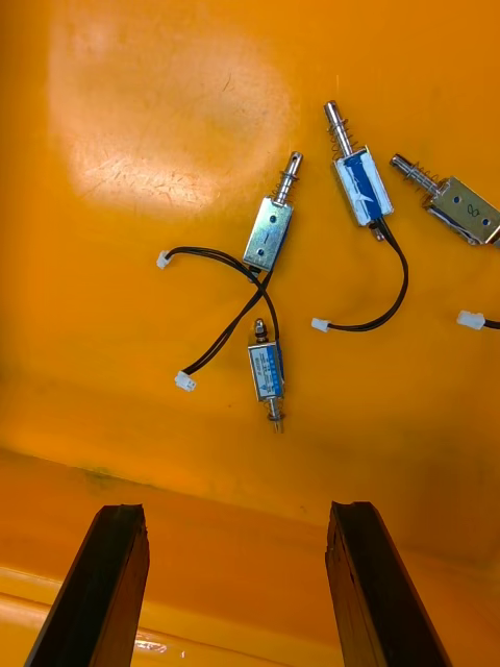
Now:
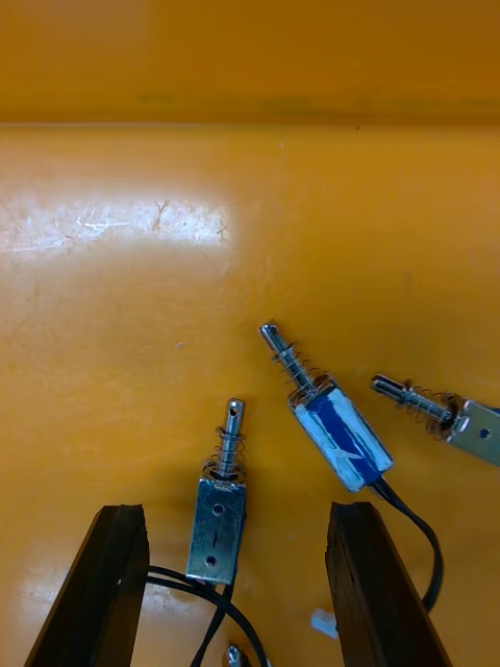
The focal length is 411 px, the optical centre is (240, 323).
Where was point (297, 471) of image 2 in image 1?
[325, 217]
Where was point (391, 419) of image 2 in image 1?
[397, 193]
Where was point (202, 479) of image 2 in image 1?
[266, 198]
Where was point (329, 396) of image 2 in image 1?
[361, 157]
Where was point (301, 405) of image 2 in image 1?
[341, 159]
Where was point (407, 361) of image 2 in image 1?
[419, 152]
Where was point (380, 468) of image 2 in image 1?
[383, 212]
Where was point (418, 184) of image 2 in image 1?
[463, 17]
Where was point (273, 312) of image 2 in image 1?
[336, 98]
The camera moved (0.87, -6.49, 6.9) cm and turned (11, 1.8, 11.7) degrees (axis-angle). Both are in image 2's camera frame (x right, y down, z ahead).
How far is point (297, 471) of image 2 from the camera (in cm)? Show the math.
In image 1: (325, 217)
Lens distortion: small
Without the rotation = (325, 217) rotated by (-11, -1.8, -11.7) degrees = (295, 285)
Parallax in y = 285 - 471 = -186 px
Pixels from centre = 285 - 323 = -38 px
Depth = (focal length · move down - pixels from centre · move ahead) / parallax = (411 · (-6.49) - (-38) · 6.9) / (-186) = (-2667.39 - (-262.2)) / (-186) = -2405.19 / (-186) = 12.9 cm
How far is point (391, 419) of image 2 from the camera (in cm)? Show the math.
In image 1: (397, 193)
Lens distortion: small
Without the rotation = (397, 193) rotated by (-11, -1.8, -11.7) degrees = (355, 250)
Parallax in y = 250 - 419 = -169 px
Pixels from centre = 250 - 323 = -73 px
Depth = (focal length · move down - pixels from centre · move ahead) / parallax = (411 · (-6.49) - (-73) · 6.9) / (-169) = (-2667.39 - (-503.7)) / (-169) = -2163.69 / (-169) = 12.8 cm
